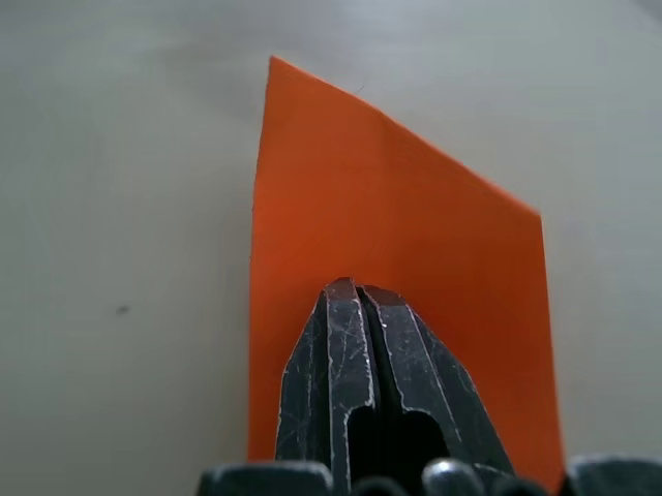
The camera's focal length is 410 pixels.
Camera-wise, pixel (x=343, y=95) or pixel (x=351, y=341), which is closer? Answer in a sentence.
Comparing pixel (x=343, y=95) and pixel (x=351, y=341), the smaller distance from the camera belongs to pixel (x=351, y=341).
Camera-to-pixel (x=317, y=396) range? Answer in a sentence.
The distance between the lens and pixel (x=317, y=396) is 6.1 centimeters.
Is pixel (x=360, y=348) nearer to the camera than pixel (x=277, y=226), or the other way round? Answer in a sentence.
In the depth comparison of pixel (x=277, y=226) and pixel (x=360, y=348), the closer one is pixel (x=360, y=348).
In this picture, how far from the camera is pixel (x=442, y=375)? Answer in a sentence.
Pixel (x=442, y=375) sits 6.3 centimeters from the camera.
